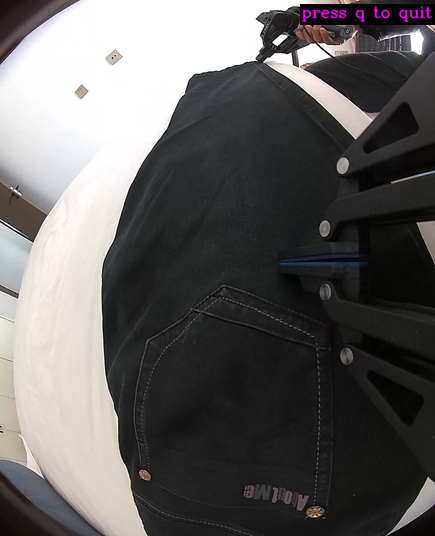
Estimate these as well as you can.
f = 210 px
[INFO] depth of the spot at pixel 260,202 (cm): 14.4
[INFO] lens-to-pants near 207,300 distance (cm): 12.9
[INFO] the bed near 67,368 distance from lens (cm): 19.0
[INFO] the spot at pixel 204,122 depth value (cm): 21.8
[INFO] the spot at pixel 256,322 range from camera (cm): 11.3
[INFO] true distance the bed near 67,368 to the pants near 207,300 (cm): 24.5
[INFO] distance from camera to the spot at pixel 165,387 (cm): 11.2
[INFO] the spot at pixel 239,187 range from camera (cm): 15.6
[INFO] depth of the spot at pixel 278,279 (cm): 11.9
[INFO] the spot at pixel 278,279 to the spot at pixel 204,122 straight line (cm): 22.8
